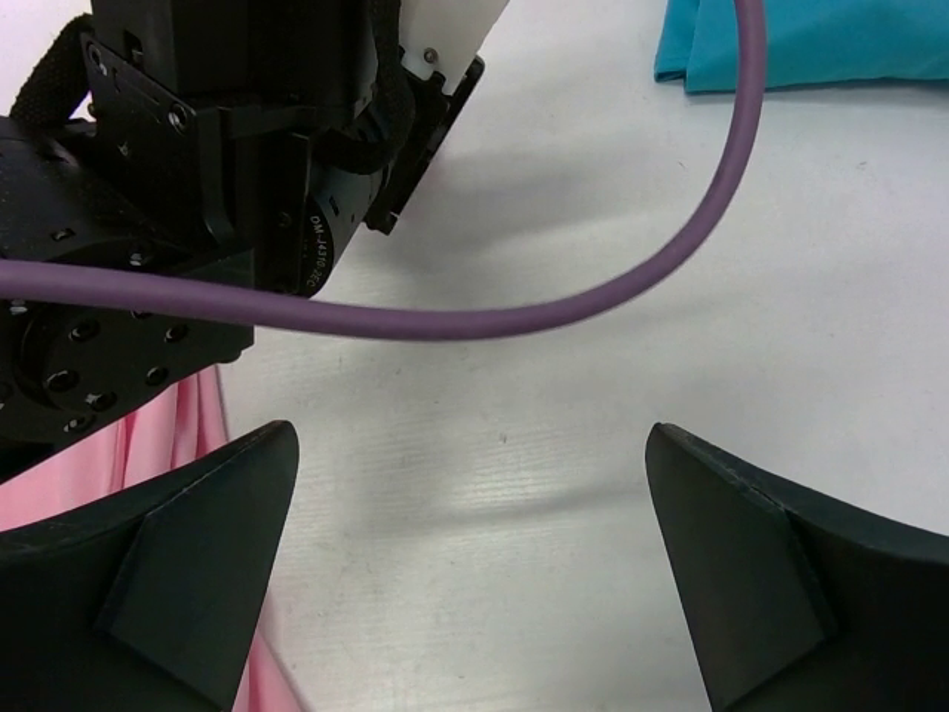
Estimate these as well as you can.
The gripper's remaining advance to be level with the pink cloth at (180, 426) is 3.9 inches.
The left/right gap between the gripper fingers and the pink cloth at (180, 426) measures 6.4 inches left.
